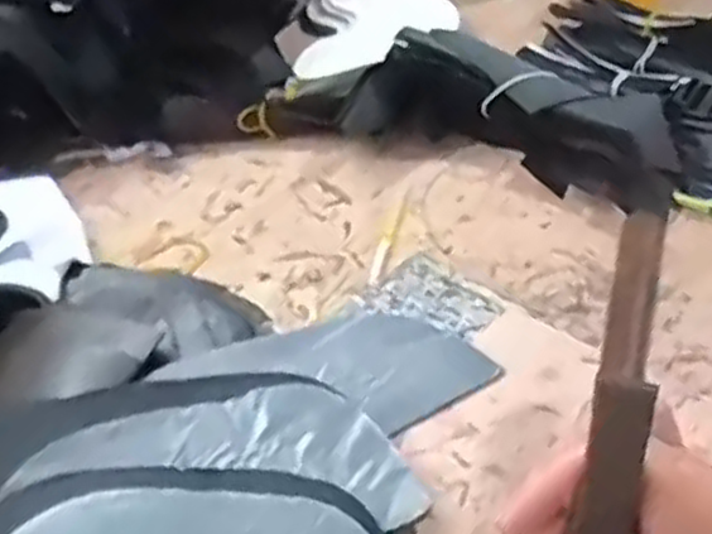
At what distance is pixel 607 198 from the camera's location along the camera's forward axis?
613 mm

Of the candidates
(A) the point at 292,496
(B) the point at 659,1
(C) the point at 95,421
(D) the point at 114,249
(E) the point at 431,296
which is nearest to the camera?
(A) the point at 292,496

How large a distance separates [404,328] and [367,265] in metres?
0.09

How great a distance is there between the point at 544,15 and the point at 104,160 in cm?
38.3

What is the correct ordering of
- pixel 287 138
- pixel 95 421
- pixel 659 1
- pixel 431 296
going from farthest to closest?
pixel 659 1 → pixel 287 138 → pixel 431 296 → pixel 95 421

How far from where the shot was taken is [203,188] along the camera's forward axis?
714 mm

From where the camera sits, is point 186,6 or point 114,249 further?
point 186,6

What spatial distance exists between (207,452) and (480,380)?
14.1 centimetres

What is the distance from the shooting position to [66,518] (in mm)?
449

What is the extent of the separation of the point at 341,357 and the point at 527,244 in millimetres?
160

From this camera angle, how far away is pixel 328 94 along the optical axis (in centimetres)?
72.5

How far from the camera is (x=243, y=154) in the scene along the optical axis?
74.0 cm

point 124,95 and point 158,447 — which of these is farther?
point 124,95

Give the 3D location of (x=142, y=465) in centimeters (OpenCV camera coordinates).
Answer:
(-9.7, 9.1, 46.8)

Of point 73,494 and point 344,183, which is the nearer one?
point 73,494

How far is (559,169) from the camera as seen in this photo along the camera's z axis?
64.6 cm

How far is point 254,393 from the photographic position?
48.8 cm

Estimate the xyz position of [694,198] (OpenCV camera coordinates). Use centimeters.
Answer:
(22.8, -4.5, 60.0)

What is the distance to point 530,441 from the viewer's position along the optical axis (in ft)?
1.52

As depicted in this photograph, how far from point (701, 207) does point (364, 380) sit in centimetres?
26.0

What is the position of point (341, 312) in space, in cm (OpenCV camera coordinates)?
(-0.7, 2.6, 56.5)

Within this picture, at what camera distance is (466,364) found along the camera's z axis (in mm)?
512

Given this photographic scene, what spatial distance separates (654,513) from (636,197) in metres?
0.37
